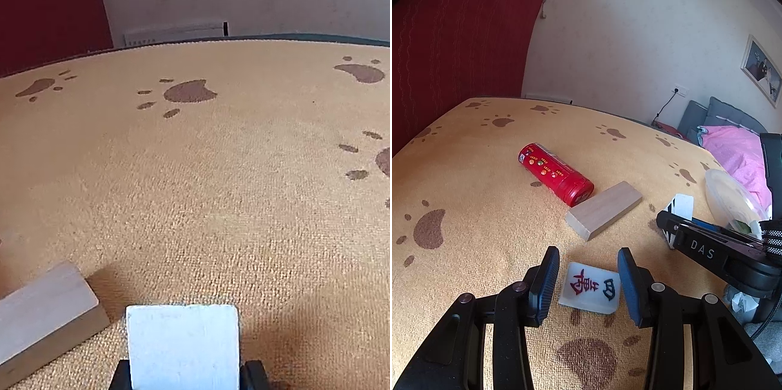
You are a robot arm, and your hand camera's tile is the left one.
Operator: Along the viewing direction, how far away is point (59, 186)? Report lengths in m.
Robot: Around 0.222 metres.
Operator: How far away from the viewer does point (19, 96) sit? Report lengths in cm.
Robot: It's 36.1 centimetres away.
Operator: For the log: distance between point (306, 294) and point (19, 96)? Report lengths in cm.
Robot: Approximately 33.6 centimetres.
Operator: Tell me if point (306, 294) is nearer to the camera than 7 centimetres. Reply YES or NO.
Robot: NO.
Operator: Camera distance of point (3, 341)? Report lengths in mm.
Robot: Close to 127 millimetres.
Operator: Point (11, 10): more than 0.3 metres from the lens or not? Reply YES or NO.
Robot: YES.
